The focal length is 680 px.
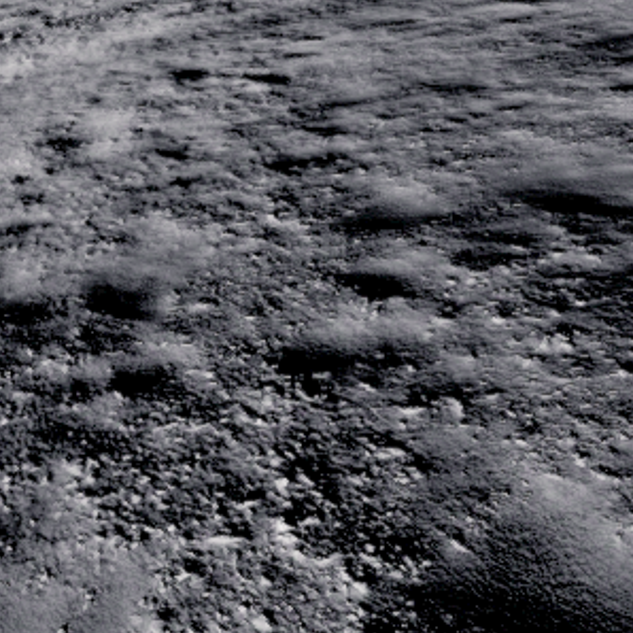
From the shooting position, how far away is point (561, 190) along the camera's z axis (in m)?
6.22

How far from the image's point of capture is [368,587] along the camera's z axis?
3150 millimetres

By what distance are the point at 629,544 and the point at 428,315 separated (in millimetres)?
2157

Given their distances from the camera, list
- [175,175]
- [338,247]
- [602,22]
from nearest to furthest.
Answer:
[338,247] < [175,175] < [602,22]

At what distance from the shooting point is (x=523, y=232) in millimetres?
5685

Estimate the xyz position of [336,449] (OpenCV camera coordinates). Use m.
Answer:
(0.10, 0.74, 3.93)

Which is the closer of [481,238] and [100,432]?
[100,432]

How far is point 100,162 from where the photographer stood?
32.1 feet

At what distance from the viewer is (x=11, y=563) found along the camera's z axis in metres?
3.68

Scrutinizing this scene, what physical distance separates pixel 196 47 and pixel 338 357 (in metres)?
11.8

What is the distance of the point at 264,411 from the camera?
14.3 ft

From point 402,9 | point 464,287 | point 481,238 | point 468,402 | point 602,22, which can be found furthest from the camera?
point 402,9

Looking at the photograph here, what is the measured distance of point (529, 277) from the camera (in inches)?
200

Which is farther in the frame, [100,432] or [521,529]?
[100,432]

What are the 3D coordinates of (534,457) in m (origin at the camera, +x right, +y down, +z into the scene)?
(1.10, 0.71, 3.60)

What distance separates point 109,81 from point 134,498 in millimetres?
11692

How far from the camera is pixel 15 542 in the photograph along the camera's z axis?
3812 mm

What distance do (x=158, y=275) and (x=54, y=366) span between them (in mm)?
1456

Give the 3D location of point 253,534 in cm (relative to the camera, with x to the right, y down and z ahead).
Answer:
(-33, 110, 353)

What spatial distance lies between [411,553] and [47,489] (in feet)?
7.42

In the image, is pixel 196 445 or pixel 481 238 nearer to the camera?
pixel 196 445

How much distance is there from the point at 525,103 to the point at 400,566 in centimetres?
668

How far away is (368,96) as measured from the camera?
9.82 metres
